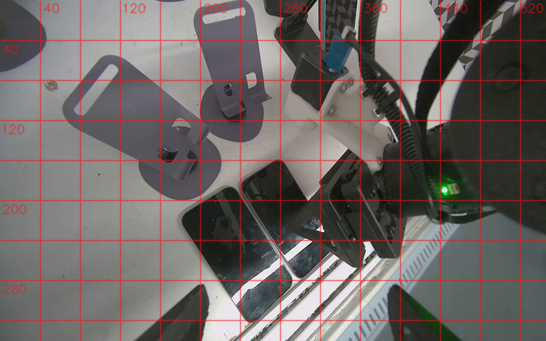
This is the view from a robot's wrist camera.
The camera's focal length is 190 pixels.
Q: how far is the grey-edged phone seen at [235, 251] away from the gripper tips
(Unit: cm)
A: 16.1 centimetres.
